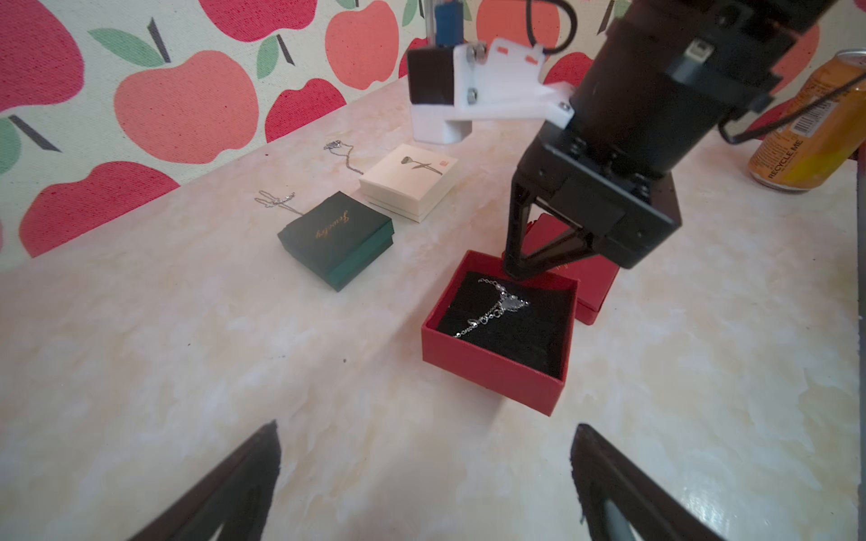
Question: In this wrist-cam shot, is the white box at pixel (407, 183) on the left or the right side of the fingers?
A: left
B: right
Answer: A

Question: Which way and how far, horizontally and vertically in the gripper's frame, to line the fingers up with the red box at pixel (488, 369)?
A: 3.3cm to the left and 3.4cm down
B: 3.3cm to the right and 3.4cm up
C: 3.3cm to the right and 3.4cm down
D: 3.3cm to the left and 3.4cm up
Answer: C

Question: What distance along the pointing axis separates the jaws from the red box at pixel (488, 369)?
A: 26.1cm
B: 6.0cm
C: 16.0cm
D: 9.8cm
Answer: B

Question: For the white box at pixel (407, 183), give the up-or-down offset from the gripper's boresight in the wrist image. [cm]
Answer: 0.8cm up

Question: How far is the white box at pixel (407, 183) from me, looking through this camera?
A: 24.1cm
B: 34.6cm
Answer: B

